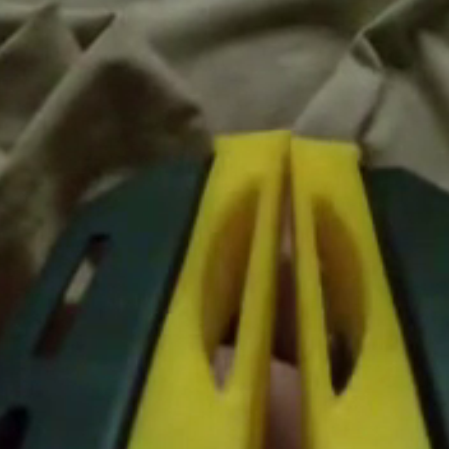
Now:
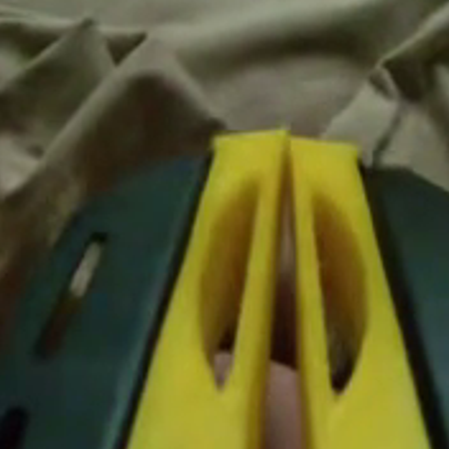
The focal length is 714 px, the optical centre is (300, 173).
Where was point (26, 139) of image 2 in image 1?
out of view
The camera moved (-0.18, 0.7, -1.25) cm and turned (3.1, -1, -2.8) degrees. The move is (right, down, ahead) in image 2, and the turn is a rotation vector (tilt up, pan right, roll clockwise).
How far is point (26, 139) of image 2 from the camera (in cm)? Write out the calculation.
Same point in image 1: out of view, so can't triangulate
Depth by eye ≈ 25.9 cm
